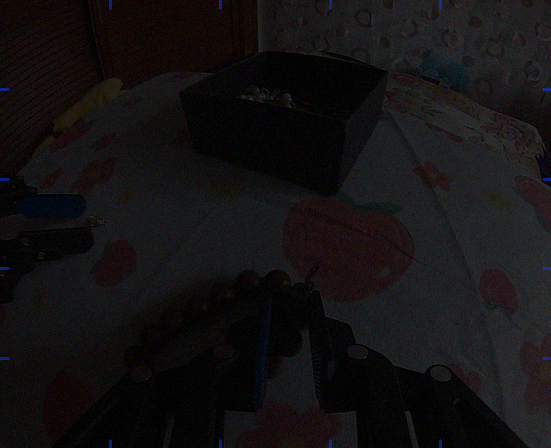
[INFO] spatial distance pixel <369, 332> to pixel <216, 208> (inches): 4.7
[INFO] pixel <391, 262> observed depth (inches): 5.6
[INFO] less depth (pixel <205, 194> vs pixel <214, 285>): pixel <214, 285>
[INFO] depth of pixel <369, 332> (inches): 4.6
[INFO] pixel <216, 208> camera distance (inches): 6.9
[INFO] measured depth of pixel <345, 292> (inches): 5.2
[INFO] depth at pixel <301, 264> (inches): 5.7
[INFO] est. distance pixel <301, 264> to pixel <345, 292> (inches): 1.1
